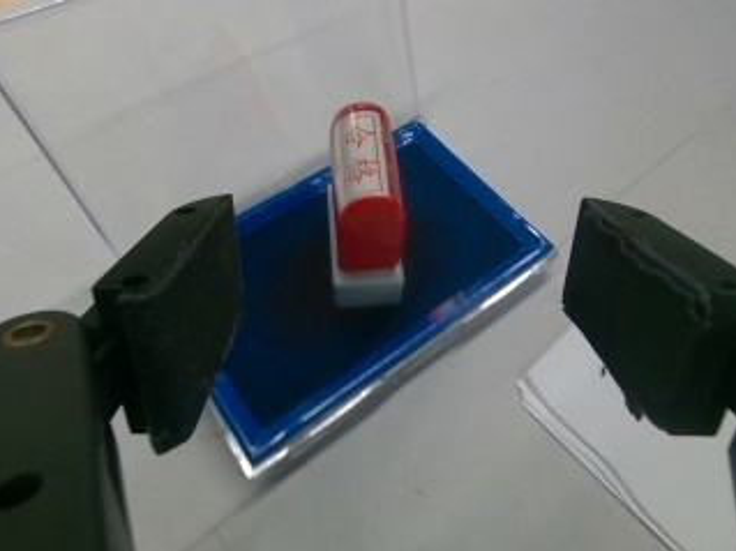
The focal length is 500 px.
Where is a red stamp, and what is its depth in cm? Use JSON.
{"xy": [368, 208], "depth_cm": 13.5}
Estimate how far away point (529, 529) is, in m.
0.16
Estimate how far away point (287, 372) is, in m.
0.16
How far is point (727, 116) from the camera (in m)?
0.26
